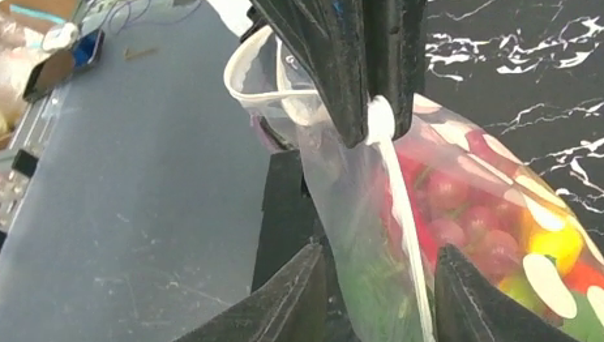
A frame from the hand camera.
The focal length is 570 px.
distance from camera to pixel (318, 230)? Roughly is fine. The depth is 50 cm.
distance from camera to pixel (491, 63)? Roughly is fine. The depth is 49 cm.
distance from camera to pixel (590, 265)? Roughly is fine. The depth is 24 cm.
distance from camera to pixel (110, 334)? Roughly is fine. The depth is 57 cm.
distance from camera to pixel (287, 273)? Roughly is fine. The depth is 12 cm.
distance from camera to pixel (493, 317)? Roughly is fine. The depth is 9 cm.
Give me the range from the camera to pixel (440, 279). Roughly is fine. Pixel (440, 279) sits about 13 cm away.
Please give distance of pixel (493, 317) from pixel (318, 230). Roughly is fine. roughly 41 cm
